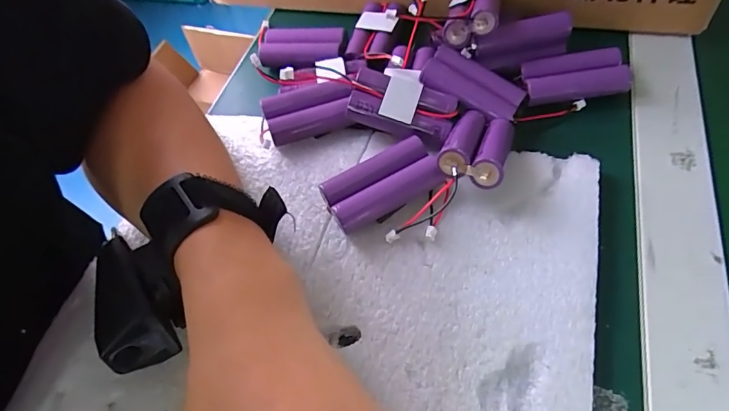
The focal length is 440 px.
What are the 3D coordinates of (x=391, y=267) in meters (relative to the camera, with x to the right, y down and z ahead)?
(0.015, 0.034, 0.240)

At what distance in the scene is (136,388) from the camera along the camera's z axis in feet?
0.70

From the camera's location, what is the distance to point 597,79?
0.30 m

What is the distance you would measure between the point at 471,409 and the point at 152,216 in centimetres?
17.2

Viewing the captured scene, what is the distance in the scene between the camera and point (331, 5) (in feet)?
1.29

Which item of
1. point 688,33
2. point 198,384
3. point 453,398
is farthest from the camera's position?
point 688,33

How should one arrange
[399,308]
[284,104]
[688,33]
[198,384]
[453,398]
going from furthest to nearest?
[688,33] > [284,104] > [399,308] > [453,398] > [198,384]

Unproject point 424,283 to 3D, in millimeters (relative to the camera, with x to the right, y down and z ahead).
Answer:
(32, 42, 232)

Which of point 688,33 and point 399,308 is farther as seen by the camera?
point 688,33

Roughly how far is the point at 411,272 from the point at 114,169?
171 mm

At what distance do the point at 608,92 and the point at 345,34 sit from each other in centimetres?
19.7

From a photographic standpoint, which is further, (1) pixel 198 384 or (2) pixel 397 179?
(2) pixel 397 179

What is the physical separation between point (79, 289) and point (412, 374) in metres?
0.20

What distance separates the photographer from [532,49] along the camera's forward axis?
0.32 meters

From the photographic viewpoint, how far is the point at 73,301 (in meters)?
0.26

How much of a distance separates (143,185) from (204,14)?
1.70 meters

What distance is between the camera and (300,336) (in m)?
0.17

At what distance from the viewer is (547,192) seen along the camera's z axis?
255 millimetres

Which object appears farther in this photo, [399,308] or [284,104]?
[284,104]

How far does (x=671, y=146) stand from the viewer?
0.28 metres

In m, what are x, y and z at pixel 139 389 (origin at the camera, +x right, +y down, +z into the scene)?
(-0.108, 0.089, 0.211)

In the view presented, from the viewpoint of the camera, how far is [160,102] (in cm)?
26.1

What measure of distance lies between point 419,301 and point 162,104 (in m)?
0.18
